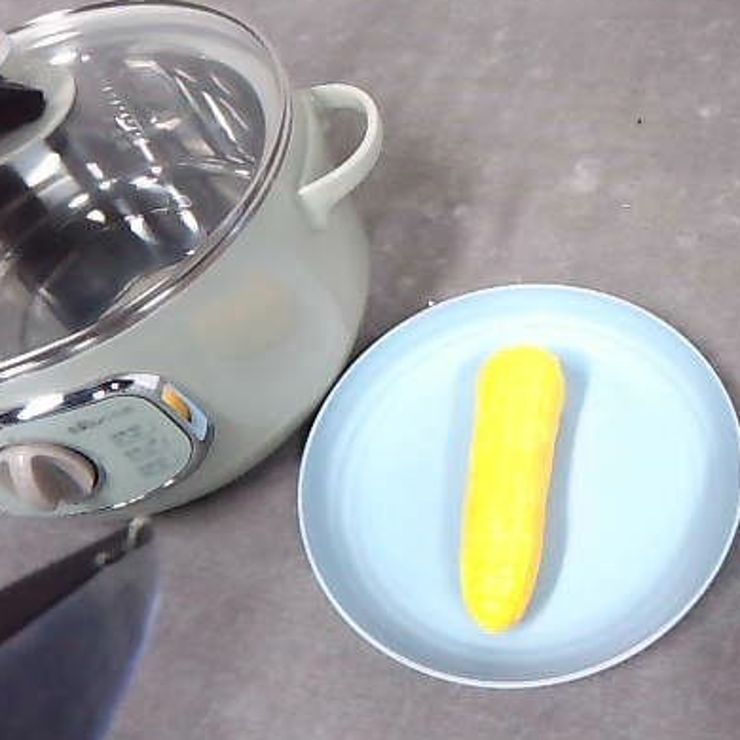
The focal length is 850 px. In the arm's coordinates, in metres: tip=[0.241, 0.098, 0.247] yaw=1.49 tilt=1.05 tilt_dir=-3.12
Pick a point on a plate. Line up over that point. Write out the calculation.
Plate: at (646, 496)
Where the gripper would land: below the image
Error right in the image ≈ 0.046 m
Error up in the image ≈ 0.137 m
Image right, in the arm's axes = (cos(yaw), sin(yaw)) = (cos(1.49), sin(1.49)) = (0.081, 0.997)
Image up, in the arm's axes = (-sin(yaw), cos(yaw)) = (-0.997, 0.081)
Move = error right · image right + error up · image up = 0.046 · (0.081, 0.997) + 0.137 · (-0.997, 0.081) = (-0.133, 0.057) m
Goal = tip + move = (0.241, 0.098) + (-0.133, 0.057) = (0.108, 0.155) m
Distance to move = √((-0.133)² + 0.057²) = 0.145 m
Already lined up (within 0.02 m)? 0.145 ≥ 0.02, so no
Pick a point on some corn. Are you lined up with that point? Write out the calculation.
Corn: at (511, 484)
Where the gripper would land: below the image
Error right in the image ≈ -0.011 m
Error up in the image ≈ 0.128 m
Image right, in the arm's axes = (cos(yaw), sin(yaw)) = (cos(1.49), sin(1.49)) = (0.081, 0.997)
Image up, in the arm's axes = (-sin(yaw), cos(yaw)) = (-0.997, 0.081)
Move = error right · image right + error up · image up = -0.011 · (0.081, 0.997) + 0.128 · (-0.997, 0.081) = (-0.129, -0.001) m
Goal = tip + move = (0.241, 0.098) + (-0.129, -0.001) = (0.112, 0.097) m
Distance to move = √((-0.129)² + (-0.001)²) = 0.129 m
Lined up (within 0.02 m)? 0.129 ≥ 0.02, so no
